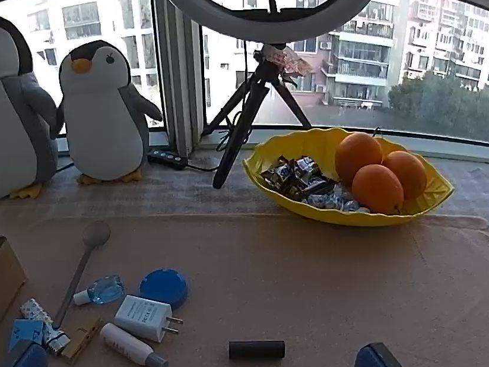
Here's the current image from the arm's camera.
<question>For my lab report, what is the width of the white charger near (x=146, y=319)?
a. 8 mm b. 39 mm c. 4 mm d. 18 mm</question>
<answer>b</answer>
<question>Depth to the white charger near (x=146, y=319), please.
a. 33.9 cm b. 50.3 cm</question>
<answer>a</answer>
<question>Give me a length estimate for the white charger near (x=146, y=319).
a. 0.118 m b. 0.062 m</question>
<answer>b</answer>
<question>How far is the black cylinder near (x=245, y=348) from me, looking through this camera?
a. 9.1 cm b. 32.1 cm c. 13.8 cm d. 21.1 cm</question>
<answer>b</answer>
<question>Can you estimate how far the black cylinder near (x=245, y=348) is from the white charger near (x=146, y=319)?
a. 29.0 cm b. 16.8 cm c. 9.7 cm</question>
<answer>c</answer>
